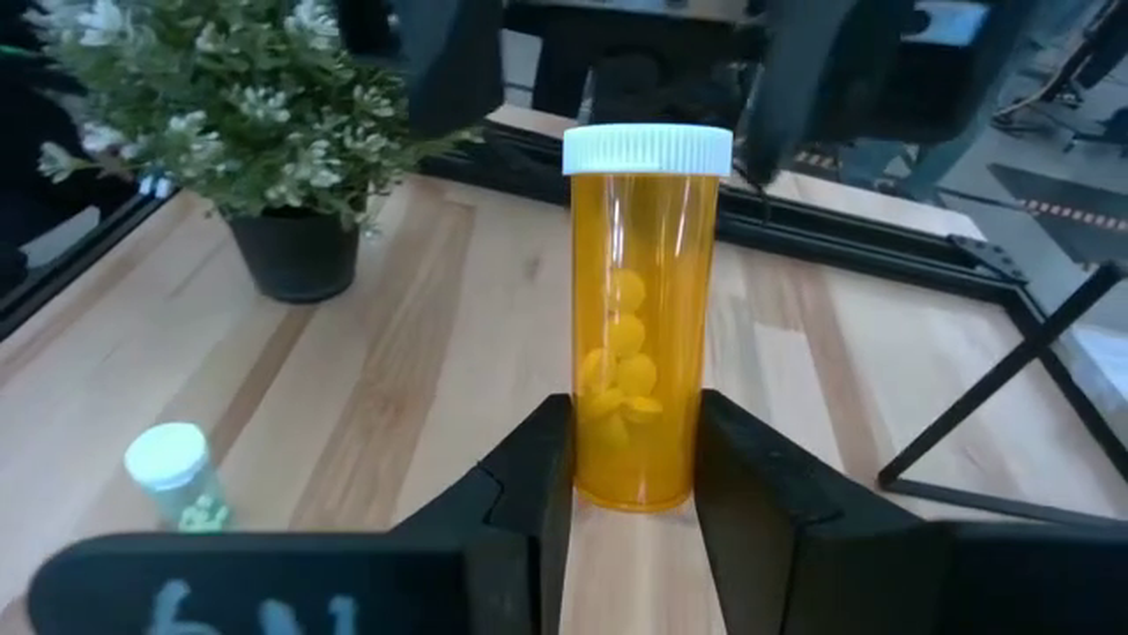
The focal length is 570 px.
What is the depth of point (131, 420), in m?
0.291
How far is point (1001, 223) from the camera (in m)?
2.752
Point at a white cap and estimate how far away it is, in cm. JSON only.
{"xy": [617, 149], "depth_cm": 8.2}
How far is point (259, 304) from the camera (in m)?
0.363
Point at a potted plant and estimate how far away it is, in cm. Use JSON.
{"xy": [233, 104], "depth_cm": 24.9}
